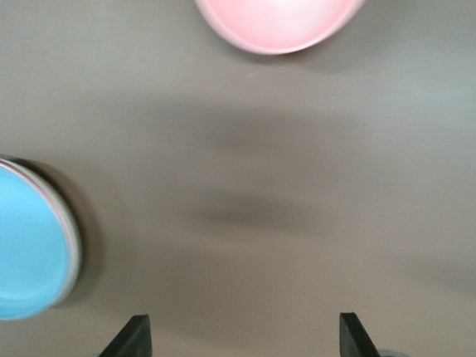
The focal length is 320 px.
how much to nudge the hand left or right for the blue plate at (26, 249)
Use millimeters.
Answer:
left 285
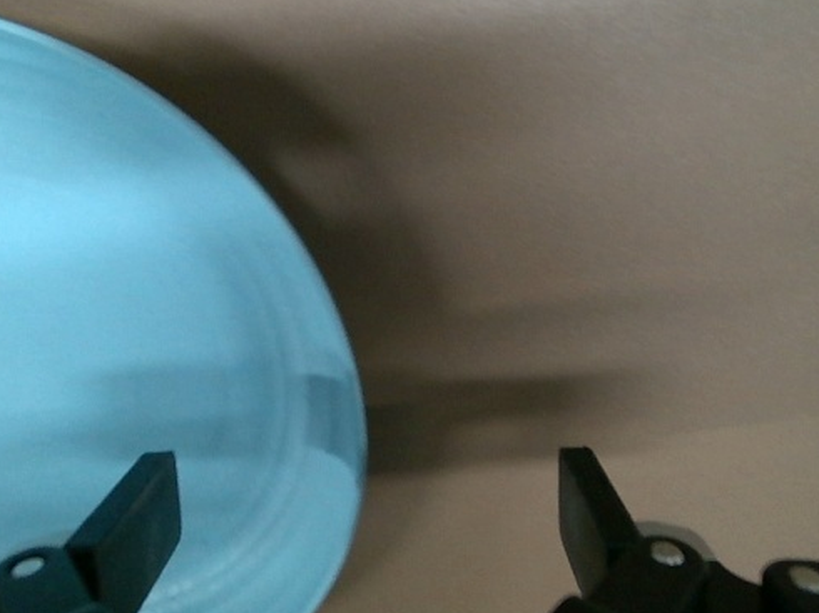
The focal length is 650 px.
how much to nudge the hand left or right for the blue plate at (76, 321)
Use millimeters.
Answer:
left 80
